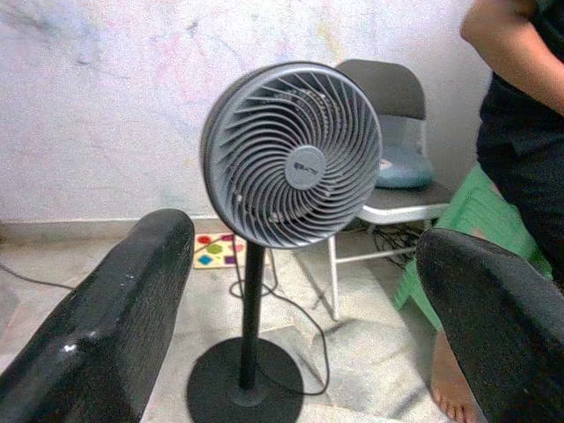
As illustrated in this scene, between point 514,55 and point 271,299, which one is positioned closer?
point 514,55

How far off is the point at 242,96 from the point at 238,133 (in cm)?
4.3

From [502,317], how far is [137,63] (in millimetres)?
1148

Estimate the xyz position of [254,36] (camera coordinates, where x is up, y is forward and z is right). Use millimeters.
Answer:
(520, 1061, -88)

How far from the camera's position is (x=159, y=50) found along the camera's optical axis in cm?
101.9

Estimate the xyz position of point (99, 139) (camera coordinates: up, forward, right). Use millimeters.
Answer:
(221, 1097, -567)

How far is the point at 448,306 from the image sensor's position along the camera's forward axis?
86 millimetres

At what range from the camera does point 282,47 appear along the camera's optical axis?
1.10 metres

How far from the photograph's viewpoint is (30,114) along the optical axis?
3.318ft

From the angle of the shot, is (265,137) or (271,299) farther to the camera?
(271,299)

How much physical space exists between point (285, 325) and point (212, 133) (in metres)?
0.75

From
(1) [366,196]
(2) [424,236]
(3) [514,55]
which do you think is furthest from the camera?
(3) [514,55]

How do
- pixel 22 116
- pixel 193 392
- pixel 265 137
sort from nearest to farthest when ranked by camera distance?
pixel 265 137 → pixel 193 392 → pixel 22 116

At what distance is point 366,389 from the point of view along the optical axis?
904 millimetres

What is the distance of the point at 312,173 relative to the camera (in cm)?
48.3

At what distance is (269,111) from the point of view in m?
0.44

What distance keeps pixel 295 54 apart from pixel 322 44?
0.303 feet

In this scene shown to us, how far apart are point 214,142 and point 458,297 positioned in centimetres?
38.3

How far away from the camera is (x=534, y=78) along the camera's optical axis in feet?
2.12

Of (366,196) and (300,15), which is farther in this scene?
(300,15)

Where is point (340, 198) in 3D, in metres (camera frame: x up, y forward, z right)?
(0.019, 0.531, 0.084)

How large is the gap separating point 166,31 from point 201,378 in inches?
36.38

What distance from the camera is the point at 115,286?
2.45 inches
